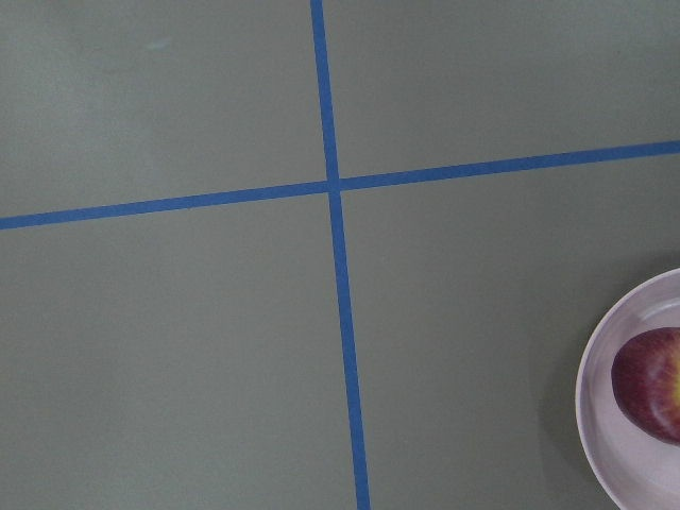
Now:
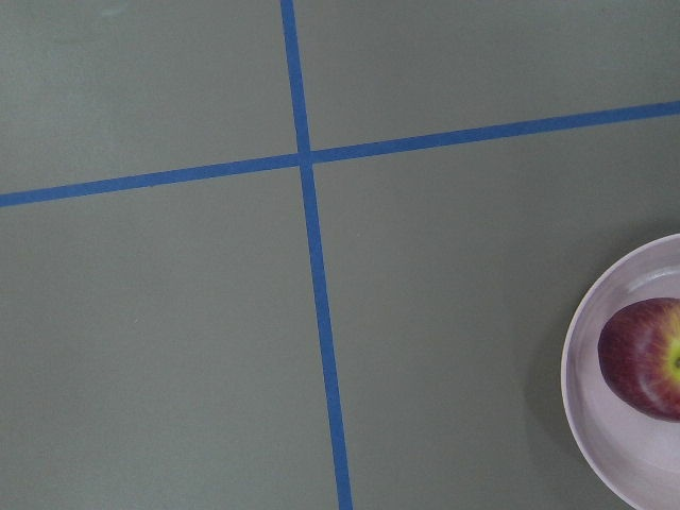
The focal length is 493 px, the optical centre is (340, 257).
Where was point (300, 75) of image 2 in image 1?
[330, 108]
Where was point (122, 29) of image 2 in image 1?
[166, 61]
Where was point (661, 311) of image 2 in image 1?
[672, 340]
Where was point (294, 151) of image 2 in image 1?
[324, 178]
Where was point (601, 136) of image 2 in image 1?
[616, 171]
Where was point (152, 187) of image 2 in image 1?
[189, 209]
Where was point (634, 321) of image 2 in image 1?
[647, 349]
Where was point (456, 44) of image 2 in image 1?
[478, 81]
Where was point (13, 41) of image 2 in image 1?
[63, 70]
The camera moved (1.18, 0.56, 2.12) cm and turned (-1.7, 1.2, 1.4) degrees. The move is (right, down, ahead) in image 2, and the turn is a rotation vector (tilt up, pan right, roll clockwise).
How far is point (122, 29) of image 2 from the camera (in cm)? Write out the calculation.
Same point in image 1: (166, 61)
Lens distortion: small
With the camera's turn undone = (166, 61) rotated by (1.7, -1.2, -1.4) degrees = (147, 47)
Disparity in x = 147 - 122 = 25 px
Pixels from centre = 147 - 340 = -193 px
Depth = (focal length * move right - pixels from centre * move ahead) / disparity = (493 * 1.18 - (-193) * 2.12) / 25 = (581.74 - (-409.16)) / 25 = 990.9 / 25 = 39.6 cm
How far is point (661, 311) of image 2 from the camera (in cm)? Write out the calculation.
Same point in image 1: (672, 340)
Lens distortion: small
With the camera's turn undone = (672, 340) rotated by (1.7, -1.2, -1.4) degrees = (658, 316)
Disparity in y = 316 - 311 = 5 px, too small to triangulate
Depth ≈ 29.4 cm
